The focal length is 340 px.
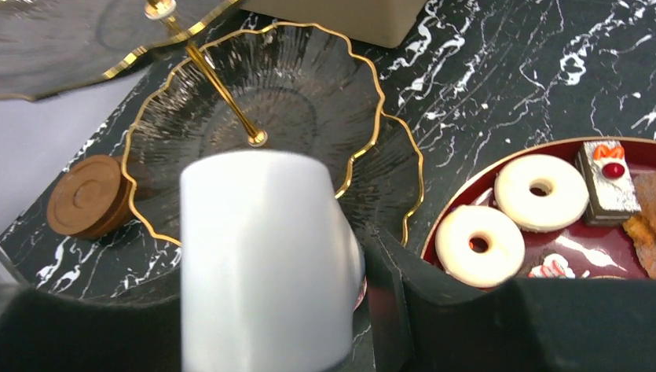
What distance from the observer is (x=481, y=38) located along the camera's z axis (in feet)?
1.336

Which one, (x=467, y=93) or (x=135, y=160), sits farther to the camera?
(x=467, y=93)

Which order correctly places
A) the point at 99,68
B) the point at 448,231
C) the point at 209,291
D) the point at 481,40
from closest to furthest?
1. the point at 209,291
2. the point at 99,68
3. the point at 448,231
4. the point at 481,40

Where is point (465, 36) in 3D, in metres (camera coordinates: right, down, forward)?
(0.168, -0.183, 0.415)

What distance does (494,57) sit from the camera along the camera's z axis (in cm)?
39.0

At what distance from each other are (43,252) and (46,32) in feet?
1.344

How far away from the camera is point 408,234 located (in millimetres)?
328

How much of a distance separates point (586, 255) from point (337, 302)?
28.9 centimetres

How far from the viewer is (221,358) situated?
66 mm

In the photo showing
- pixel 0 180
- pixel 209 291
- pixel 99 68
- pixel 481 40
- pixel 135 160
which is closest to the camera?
pixel 209 291

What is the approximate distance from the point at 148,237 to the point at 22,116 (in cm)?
28.9

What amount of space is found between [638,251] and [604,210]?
0.147 ft

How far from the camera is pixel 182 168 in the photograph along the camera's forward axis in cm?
26.9

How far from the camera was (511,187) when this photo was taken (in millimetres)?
290

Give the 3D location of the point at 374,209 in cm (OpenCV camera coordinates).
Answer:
(4.5, 2.3, 33.1)

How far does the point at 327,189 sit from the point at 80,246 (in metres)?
0.477

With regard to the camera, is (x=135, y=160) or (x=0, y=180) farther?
(x=0, y=180)

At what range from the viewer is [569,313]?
0.104 feet

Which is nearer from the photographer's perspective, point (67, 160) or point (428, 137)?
point (428, 137)

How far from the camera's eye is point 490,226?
27.9 centimetres

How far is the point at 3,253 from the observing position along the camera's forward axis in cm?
47.0

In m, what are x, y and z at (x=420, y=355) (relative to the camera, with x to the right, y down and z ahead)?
(0.017, 0.030, 0.061)
